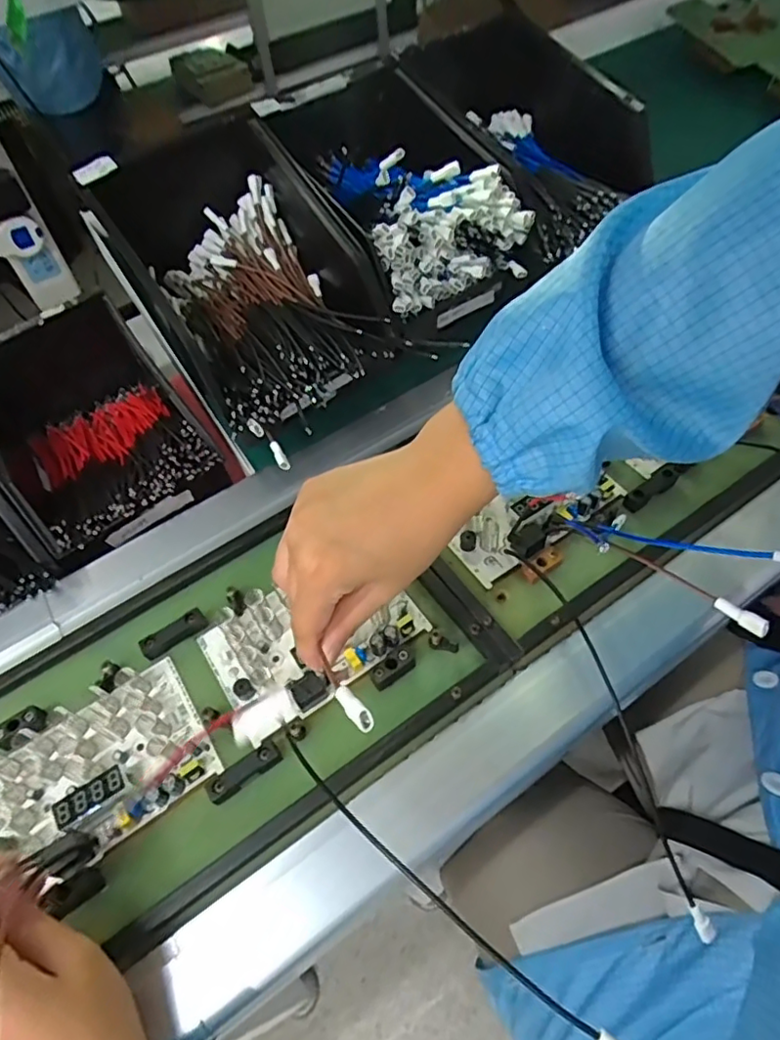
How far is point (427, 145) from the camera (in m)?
0.485
